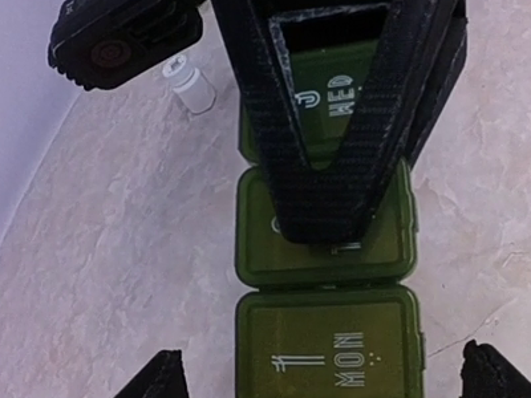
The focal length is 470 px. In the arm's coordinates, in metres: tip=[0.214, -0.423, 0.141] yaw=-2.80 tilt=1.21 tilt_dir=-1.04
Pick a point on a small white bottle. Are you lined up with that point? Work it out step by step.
Small white bottle: at (186, 78)
Spot straight below the gripper: (324, 371)
Gap right in the picture ≈ -0.166 m
Gap up in the picture ≈ 0.270 m
Picture right, in the arm's axes = (cos(yaw), sin(yaw)) = (cos(-2.80), sin(-2.80)) = (-0.942, -0.335)
Picture up, in the arm's axes = (-sin(yaw), cos(yaw)) = (0.335, -0.942)
Move = gap right × picture right + gap up × picture up = -0.166 × (-0.942, -0.335) + 0.270 × (0.335, -0.942) = (0.247, -0.199) m
New position = tip + move = (0.214, -0.423) + (0.247, -0.199) = (0.461, -0.622) m
Length of the move = √(0.247² + (-0.199)²) = 0.317 m
Lined up (within 0.02 m)? 0.317 ≥ 0.02, so no
